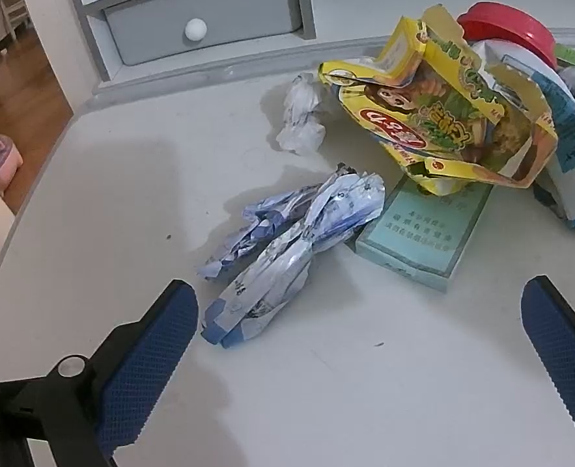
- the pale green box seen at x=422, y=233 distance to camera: 8.2 in
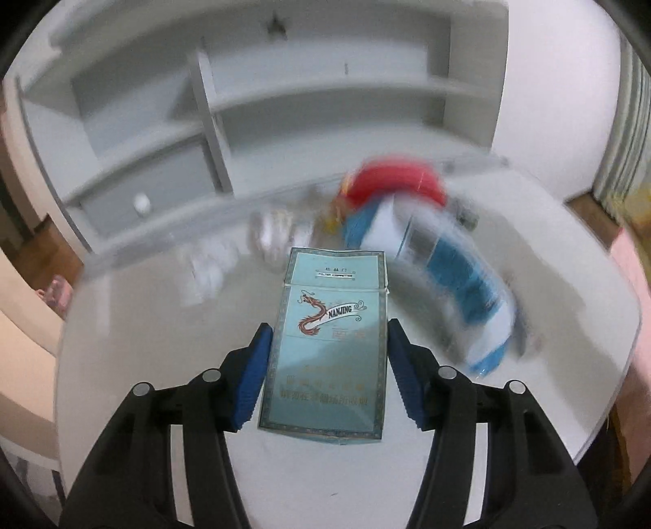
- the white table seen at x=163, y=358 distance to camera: 7.1 in
